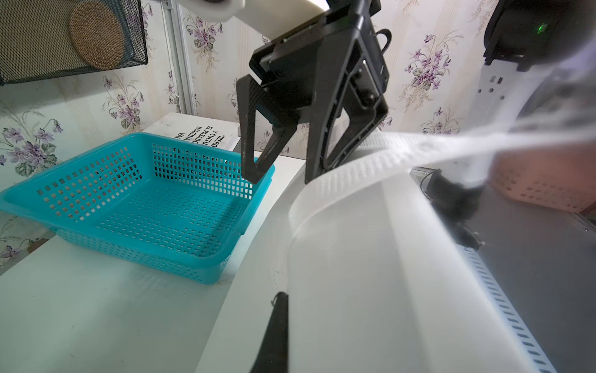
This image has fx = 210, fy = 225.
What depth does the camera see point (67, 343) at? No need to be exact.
About 26 cm
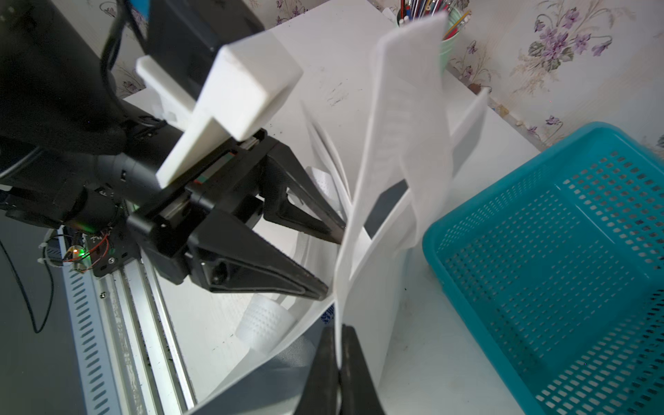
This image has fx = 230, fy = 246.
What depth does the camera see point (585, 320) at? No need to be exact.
About 34 cm
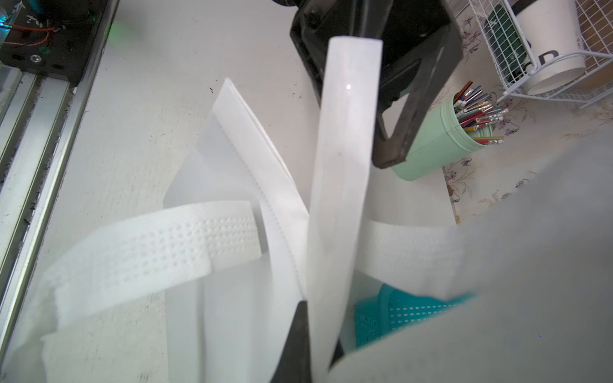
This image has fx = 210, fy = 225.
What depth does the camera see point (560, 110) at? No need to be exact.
About 41 cm
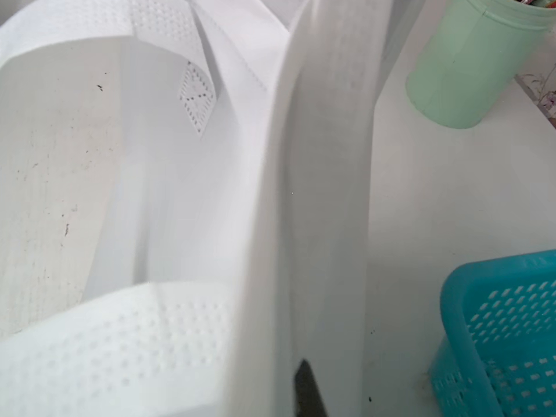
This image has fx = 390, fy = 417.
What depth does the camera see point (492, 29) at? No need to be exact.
About 37 cm
